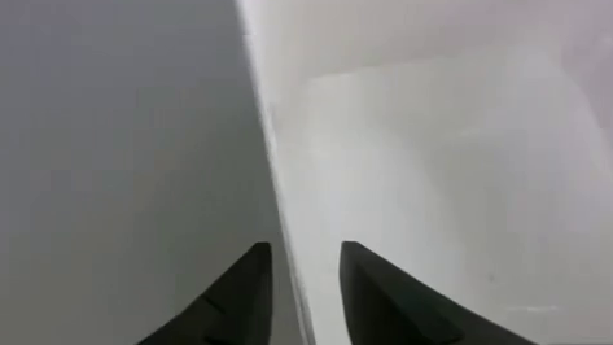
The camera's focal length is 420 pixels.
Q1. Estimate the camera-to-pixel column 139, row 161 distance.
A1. Pixel column 139, row 161 has a depth from the camera of 0.203 meters.

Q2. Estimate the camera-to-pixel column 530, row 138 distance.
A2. Pixel column 530, row 138 has a depth from the camera of 0.232 meters.

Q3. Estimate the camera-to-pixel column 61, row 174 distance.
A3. Pixel column 61, row 174 has a depth from the camera of 0.198 meters.

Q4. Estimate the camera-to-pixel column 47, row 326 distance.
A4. Pixel column 47, row 326 has a depth from the camera of 0.196 meters.

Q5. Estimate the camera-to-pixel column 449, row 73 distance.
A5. Pixel column 449, row 73 has a depth from the camera of 0.232 meters.

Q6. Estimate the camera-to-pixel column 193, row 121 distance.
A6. Pixel column 193, row 121 has a depth from the camera of 0.208 meters.

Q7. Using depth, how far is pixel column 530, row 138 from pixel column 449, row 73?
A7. Going straight from pixel column 530, row 138 to pixel column 449, row 73 covers 0.055 meters.

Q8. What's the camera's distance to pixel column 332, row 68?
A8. Along the camera's viewing axis, pixel column 332, row 68 is 0.224 meters out.

